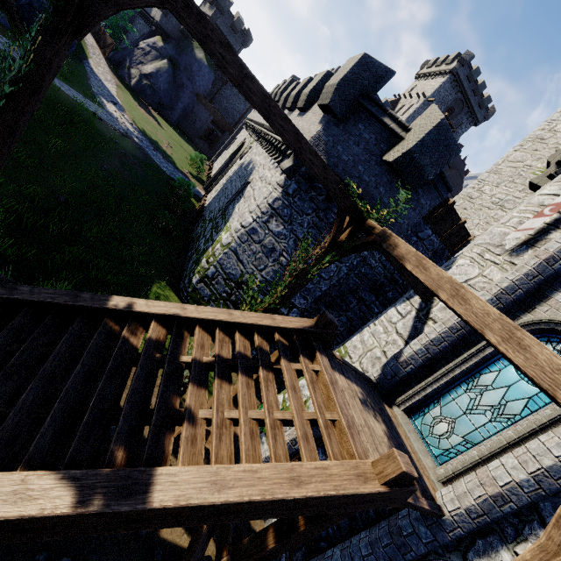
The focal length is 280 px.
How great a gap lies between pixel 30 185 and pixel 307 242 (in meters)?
9.82

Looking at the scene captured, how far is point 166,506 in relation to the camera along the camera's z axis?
2.78 metres

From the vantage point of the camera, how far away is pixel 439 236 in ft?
39.7

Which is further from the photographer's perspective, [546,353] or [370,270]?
[370,270]

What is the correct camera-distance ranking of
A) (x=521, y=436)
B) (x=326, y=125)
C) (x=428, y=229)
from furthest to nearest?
1. (x=428, y=229)
2. (x=326, y=125)
3. (x=521, y=436)

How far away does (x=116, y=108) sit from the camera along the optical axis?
26172 millimetres

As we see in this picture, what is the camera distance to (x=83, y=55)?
2898cm

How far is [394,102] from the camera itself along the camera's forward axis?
51062mm

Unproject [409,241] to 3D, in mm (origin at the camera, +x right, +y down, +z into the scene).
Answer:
(5535, -1670, 12008)

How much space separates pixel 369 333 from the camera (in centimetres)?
912

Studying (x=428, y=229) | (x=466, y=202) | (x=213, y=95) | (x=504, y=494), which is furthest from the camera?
(x=213, y=95)

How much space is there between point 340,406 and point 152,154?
87.4ft

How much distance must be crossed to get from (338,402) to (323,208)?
7467mm

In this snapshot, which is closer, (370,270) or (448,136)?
(448,136)

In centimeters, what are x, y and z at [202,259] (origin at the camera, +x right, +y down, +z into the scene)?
(-375, -103, 1340)

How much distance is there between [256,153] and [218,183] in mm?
5967

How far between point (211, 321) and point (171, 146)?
32.3 m

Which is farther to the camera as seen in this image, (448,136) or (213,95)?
(213,95)

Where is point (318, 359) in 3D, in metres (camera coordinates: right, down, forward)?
(0.75, 1.55, 5.49)

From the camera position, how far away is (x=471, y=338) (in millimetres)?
6824

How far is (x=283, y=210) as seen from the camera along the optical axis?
1124cm

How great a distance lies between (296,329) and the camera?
5.89 m

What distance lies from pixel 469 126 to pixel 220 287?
189ft
